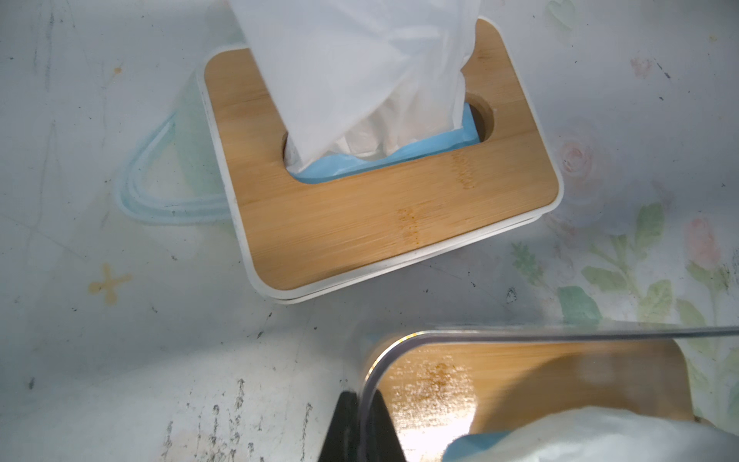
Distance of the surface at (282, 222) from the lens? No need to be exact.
Roughly 0.12 m
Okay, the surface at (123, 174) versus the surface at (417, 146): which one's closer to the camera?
The surface at (417, 146)
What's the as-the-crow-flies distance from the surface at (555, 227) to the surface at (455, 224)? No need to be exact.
Roughly 0.15 m
